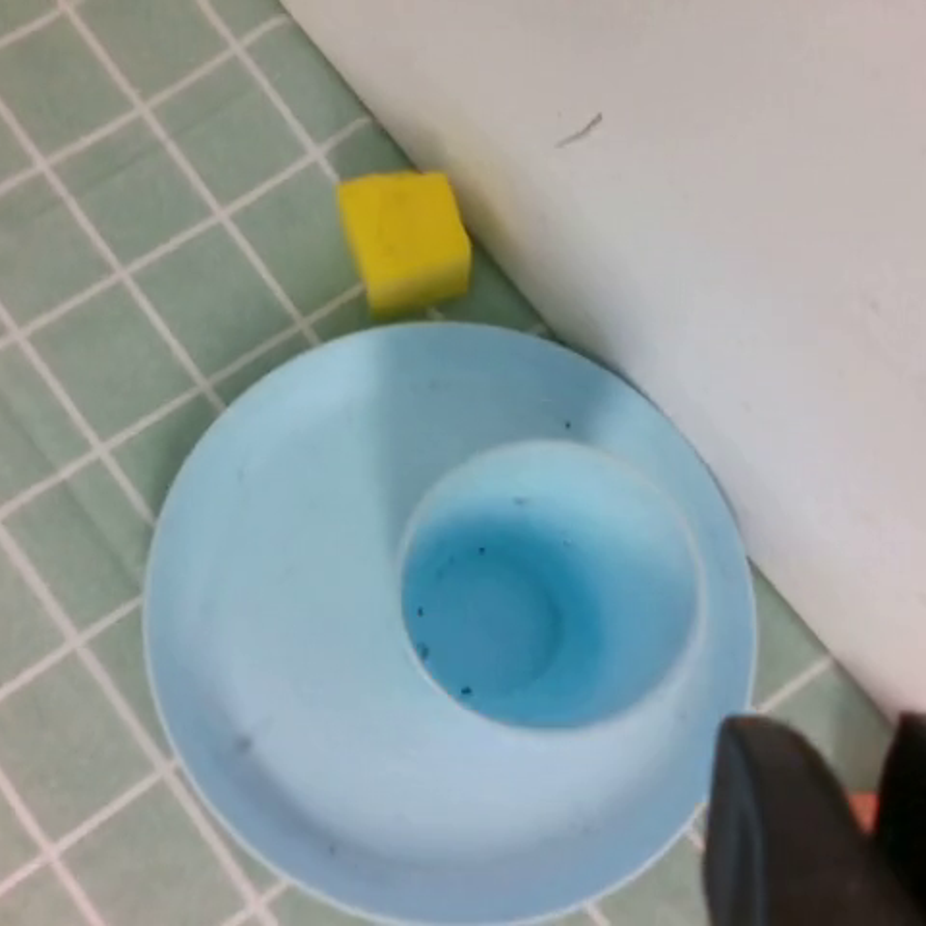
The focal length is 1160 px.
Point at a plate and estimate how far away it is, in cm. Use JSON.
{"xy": [272, 618], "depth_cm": 38.1}
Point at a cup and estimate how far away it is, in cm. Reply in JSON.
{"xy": [550, 589], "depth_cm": 37.9}
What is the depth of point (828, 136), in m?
0.24
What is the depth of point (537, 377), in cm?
40.9
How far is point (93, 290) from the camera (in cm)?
41.0
